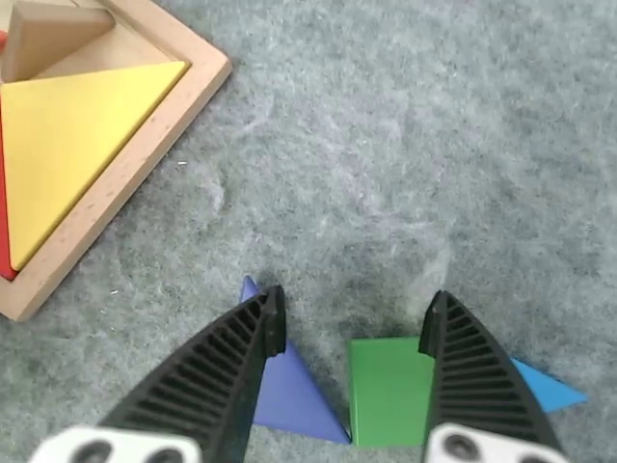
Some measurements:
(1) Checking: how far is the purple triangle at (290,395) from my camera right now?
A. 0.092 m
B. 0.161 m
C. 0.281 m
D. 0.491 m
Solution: B. 0.161 m
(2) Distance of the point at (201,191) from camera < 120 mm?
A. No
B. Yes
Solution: A. No
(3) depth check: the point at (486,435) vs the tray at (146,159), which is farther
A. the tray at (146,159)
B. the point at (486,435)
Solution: A. the tray at (146,159)
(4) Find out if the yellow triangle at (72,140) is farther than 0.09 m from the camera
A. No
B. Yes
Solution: B. Yes
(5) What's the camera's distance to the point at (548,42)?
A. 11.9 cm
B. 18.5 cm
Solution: B. 18.5 cm
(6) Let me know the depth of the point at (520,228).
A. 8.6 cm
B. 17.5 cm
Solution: B. 17.5 cm
